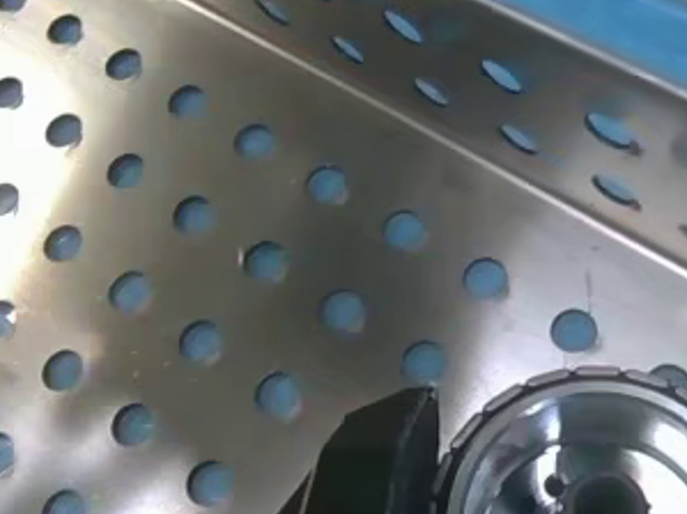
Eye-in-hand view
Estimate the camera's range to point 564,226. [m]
I'd say 0.125 m.
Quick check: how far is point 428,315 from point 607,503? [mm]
roughly 43 mm
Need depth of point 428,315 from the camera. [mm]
126 mm or so.
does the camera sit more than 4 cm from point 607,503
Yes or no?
Yes
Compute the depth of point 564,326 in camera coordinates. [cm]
Depth: 11.8 cm.
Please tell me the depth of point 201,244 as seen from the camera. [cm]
I'd say 14.1 cm.
